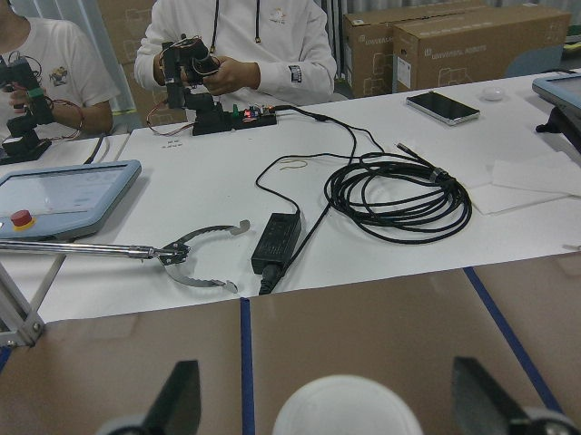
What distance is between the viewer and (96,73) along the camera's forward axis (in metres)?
1.265

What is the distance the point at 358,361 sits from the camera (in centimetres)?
37.4

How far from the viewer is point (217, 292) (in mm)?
566

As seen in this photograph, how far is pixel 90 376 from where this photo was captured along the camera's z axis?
1.286 ft

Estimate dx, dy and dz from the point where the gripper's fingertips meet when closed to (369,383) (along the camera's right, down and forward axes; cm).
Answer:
(5.3, 8.3, 19.5)

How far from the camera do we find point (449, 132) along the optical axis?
0.851m

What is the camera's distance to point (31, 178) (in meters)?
0.829

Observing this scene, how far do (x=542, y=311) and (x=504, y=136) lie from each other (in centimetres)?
51.5

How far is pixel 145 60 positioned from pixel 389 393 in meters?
1.283

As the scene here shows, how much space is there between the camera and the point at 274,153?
0.867 m

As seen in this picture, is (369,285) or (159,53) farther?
(159,53)

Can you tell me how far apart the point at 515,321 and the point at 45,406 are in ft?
1.412

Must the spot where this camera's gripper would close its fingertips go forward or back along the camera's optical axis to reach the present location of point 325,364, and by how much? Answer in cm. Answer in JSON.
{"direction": "forward", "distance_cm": 21.5}

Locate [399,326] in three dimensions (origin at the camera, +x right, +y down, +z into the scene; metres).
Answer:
(0.101, 0.103, 0.398)

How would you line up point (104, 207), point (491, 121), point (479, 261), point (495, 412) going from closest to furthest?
1. point (495, 412)
2. point (479, 261)
3. point (104, 207)
4. point (491, 121)

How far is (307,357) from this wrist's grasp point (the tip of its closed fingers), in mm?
233

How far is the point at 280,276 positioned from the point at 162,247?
0.214m

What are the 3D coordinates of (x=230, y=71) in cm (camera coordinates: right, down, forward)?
(-16.1, -37.9, 109.3)

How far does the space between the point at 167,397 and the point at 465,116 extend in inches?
35.19

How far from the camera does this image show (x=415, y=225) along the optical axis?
0.627 metres

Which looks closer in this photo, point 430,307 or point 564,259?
point 430,307

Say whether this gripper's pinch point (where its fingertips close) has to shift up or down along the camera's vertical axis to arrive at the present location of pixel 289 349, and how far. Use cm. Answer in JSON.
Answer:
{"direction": "down", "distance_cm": 6.5}

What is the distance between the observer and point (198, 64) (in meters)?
0.991

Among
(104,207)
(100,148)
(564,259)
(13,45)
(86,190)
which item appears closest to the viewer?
(564,259)

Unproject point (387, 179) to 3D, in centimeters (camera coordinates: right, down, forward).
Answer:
(16.4, -6.5, 73.0)

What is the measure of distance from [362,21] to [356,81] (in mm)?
371

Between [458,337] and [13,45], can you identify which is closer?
[458,337]
